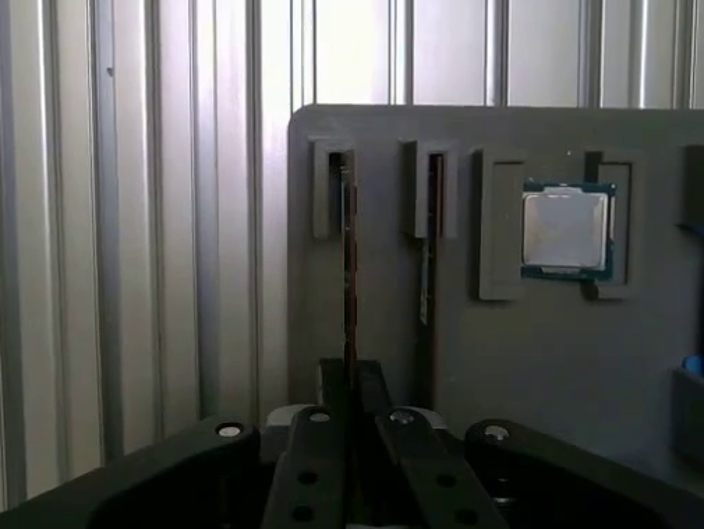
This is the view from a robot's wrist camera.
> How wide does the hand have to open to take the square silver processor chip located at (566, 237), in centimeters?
Maybe 3.2 centimeters.
